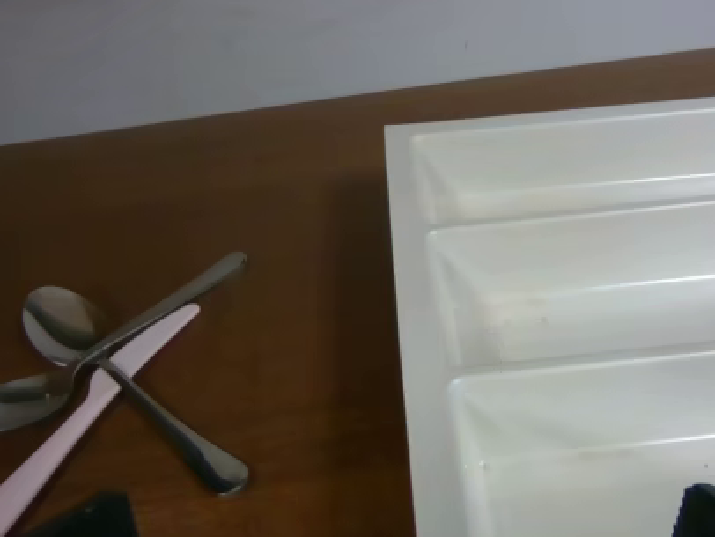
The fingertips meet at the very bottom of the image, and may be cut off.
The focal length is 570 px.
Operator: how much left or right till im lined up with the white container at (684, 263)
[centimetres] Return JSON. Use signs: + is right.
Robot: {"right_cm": 15.2}
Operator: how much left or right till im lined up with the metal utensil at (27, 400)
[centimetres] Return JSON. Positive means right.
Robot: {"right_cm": -19.3}
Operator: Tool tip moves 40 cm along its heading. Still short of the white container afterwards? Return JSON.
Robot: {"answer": false}
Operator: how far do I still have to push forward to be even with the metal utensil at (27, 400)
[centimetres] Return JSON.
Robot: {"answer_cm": 16.7}
